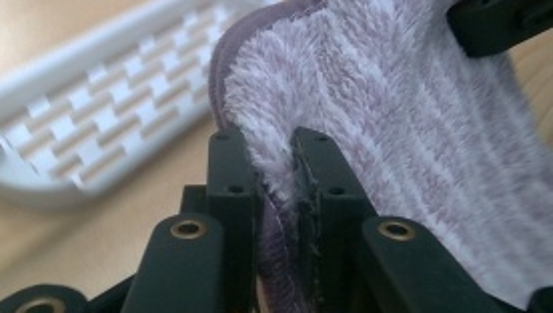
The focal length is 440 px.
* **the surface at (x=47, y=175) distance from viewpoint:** 160 millimeters
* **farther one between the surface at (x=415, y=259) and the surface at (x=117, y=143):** The surface at (x=117, y=143)
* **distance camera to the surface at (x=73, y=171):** 164 millimeters
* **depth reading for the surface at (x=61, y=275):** 143 millimeters
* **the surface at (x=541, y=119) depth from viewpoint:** 240 millimeters
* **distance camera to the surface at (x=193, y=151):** 185 millimeters
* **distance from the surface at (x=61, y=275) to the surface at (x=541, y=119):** 242 millimeters
